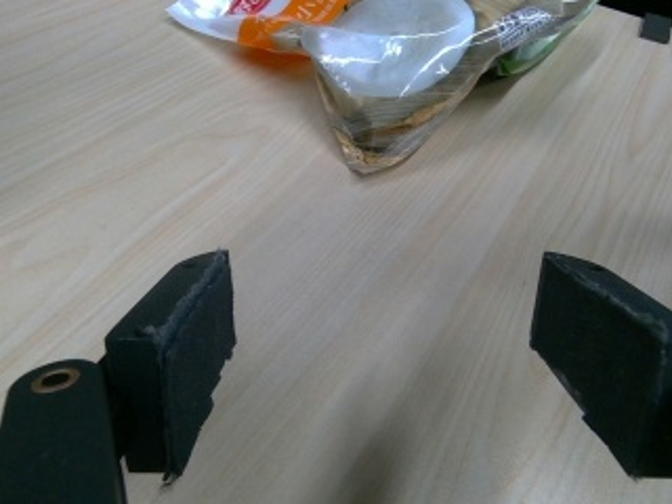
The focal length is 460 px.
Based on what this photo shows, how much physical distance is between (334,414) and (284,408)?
0.016 meters

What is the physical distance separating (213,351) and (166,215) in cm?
12.3

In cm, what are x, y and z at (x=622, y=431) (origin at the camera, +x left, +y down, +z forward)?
(-4.6, 2.9, 7.2)

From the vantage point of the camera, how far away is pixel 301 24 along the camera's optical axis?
25.3cm

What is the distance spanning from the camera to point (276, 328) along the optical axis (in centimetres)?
16.3

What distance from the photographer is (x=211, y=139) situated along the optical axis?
8.95 inches

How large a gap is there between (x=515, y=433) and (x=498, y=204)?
0.106 metres

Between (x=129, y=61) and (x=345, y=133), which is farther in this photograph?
(x=129, y=61)

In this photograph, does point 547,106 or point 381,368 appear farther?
point 547,106

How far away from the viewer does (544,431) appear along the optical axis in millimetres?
145

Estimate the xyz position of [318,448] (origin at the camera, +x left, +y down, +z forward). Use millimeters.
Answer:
(5, 60, 138)

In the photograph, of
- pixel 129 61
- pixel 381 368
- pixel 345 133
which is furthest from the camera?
pixel 129 61

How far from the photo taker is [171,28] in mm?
295

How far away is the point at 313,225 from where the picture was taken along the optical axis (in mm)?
196

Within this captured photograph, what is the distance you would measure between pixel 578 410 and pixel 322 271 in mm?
102

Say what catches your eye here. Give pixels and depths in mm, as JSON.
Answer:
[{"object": "orange-and-white packet", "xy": [393, 64], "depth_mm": 220}]

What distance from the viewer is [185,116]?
0.781 feet

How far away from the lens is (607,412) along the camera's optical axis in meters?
0.076
